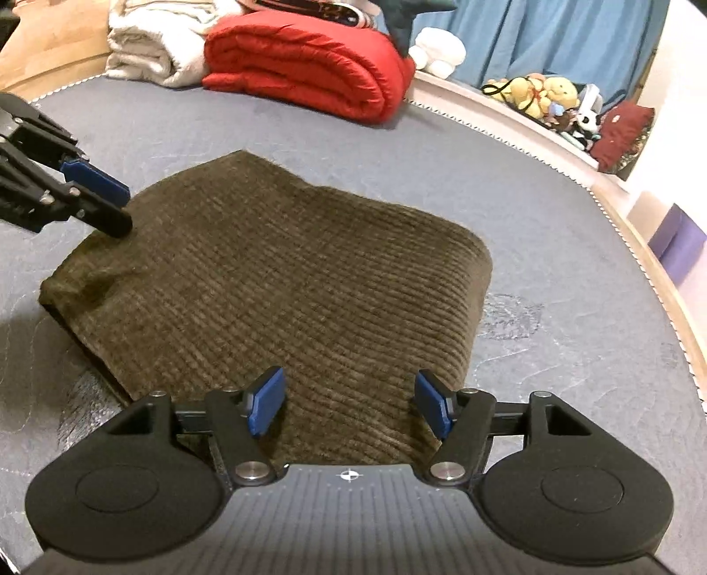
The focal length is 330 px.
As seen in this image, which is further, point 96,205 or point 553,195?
point 553,195

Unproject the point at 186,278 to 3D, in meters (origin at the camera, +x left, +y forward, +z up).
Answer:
(0.108, 0.193, 0.013)

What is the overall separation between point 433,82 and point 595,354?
3.396 feet

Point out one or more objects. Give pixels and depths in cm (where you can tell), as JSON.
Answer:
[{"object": "folded red quilt", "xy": [309, 66], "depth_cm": 61.3}, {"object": "brown corduroy pants", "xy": [283, 282], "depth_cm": 21.2}, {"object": "white blanket", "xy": [146, 48]}, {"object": "grey-blue mattress", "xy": [553, 266], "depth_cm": 44.7}, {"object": "purple box", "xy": [680, 243]}]

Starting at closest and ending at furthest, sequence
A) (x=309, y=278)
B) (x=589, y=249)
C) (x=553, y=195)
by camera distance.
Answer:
(x=309, y=278)
(x=589, y=249)
(x=553, y=195)

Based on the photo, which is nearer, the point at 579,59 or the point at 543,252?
the point at 543,252

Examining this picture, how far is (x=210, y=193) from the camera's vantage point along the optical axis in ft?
0.791

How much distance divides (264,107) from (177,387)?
0.708m

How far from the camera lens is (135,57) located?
65.1 centimetres

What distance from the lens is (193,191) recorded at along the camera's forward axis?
23.7 centimetres

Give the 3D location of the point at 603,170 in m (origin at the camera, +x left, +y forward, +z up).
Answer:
(-0.935, 0.898, 0.478)

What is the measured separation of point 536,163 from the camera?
958 mm

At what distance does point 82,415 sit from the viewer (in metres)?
0.151

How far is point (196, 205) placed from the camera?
0.231 meters

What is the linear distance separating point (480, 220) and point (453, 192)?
0.084 meters

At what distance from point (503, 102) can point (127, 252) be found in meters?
1.403

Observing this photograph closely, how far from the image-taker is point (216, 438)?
2.67 inches

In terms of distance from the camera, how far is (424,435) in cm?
15.4
